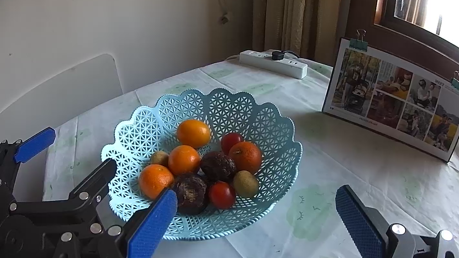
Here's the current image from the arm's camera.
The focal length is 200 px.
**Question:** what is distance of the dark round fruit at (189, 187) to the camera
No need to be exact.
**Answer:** 18 cm

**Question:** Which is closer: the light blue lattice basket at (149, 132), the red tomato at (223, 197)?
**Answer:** the red tomato

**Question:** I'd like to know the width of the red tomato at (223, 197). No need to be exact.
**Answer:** 3 cm

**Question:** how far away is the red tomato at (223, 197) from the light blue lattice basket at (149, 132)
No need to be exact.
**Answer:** 14 cm

